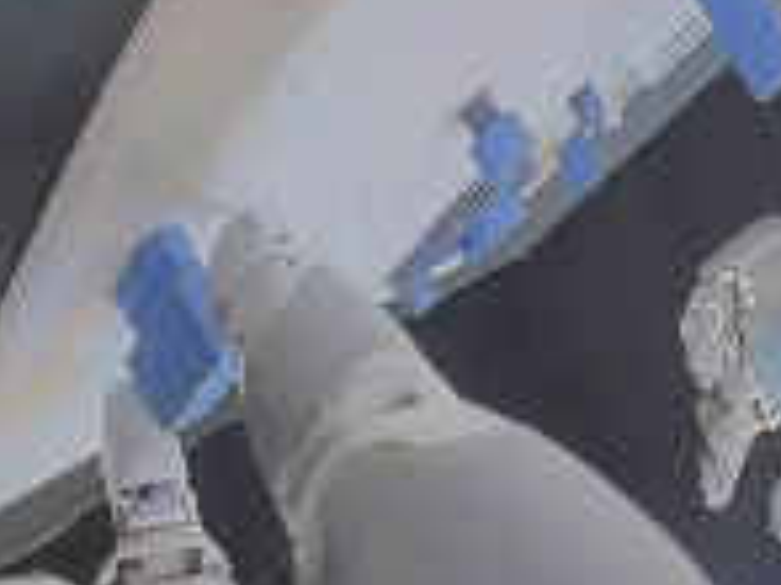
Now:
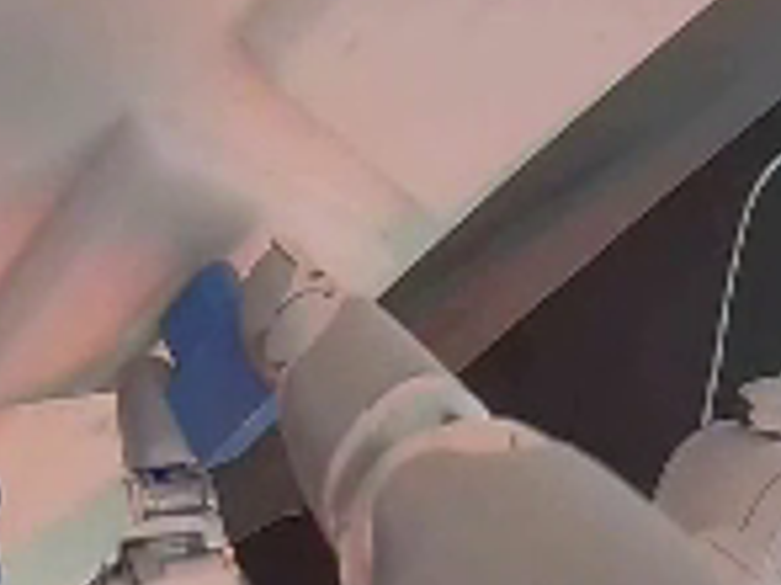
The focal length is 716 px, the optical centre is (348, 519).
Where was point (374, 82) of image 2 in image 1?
out of view
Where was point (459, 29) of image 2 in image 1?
out of view
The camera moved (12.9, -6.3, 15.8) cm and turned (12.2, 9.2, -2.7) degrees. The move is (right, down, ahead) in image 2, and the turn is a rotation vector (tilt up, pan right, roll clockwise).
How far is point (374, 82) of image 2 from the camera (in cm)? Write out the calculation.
In image 1: out of view, so can't triangulate
Estimated depth ≈ 11.7 cm
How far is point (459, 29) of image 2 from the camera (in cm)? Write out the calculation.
In image 1: out of view, so can't triangulate
Estimated depth ≈ 11.8 cm
